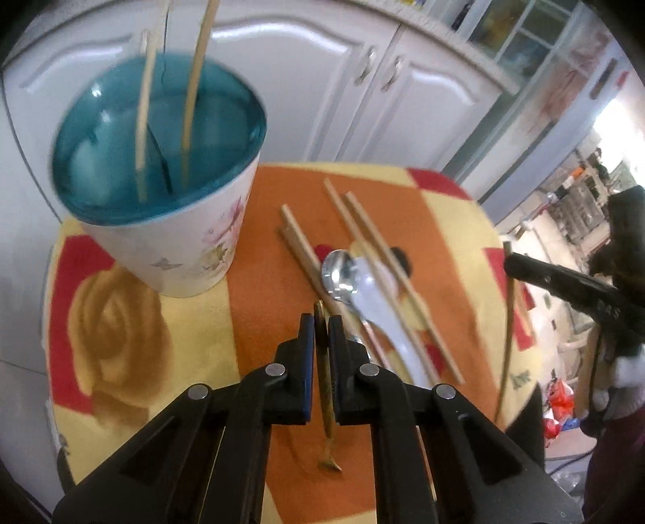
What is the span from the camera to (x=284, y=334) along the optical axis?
18.2 cm

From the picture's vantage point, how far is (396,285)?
0.763 feet

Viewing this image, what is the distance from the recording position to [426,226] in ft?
0.952

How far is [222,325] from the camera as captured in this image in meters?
0.171

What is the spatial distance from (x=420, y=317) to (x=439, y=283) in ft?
0.178

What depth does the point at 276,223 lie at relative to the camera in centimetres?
22.8

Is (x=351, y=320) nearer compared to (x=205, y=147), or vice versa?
(x=205, y=147)

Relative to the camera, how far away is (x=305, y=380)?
76mm

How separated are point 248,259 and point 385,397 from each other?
0.540 feet

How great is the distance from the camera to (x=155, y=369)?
13.9 cm

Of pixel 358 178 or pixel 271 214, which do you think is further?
pixel 358 178

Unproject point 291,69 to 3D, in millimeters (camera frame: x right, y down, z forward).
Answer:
(-54, -389, 383)

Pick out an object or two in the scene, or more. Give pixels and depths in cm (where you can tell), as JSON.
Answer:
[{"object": "small tabletop", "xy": [258, 210], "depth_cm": 22.9}, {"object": "white spoon", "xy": [383, 310], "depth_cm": 20.2}, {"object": "thin dark-golden chopstick", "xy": [327, 387]}, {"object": "metal spoon", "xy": [341, 276], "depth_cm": 19.9}]

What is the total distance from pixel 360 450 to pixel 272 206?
0.756ft

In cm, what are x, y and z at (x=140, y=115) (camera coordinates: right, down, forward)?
(-11.0, -9.2, 10.2)

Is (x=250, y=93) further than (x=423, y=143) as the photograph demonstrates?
No

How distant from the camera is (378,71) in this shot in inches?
16.49

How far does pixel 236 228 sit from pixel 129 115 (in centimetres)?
11.1
